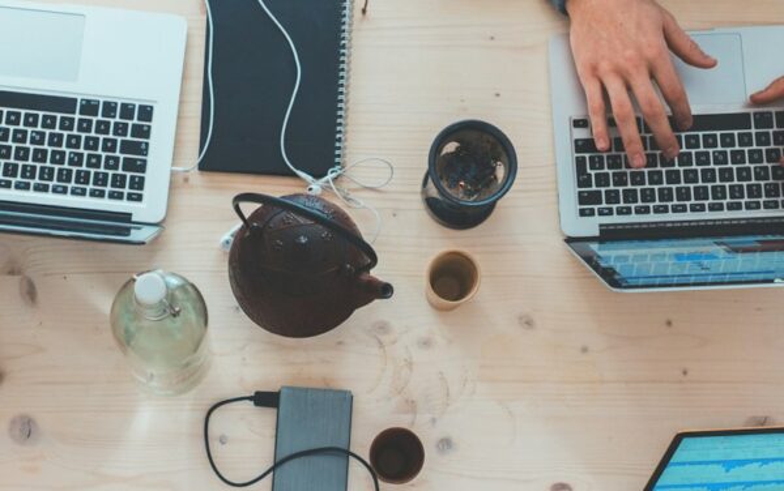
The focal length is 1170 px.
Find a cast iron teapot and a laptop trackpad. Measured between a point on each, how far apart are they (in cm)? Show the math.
Cast iron teapot: pixel (301, 265), depth ~ 103.2 cm
Laptop trackpad: pixel (719, 76), depth ~ 123.5 cm
Difference across the image ~ 47.0 cm
Depth difference = 123.5 - 103.2 = 20.3 cm
Total distance = sqrt(difference across the image**2 + depth difference**2) = sqrt(47.0**2 + 20.3**2) = 51.2 cm
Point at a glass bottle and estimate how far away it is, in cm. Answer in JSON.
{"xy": [162, 331], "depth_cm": 110.3}
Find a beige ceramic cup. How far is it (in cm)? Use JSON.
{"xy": [452, 280], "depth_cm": 120.4}
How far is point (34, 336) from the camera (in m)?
1.182
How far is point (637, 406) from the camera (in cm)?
120.7
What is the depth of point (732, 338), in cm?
122.1
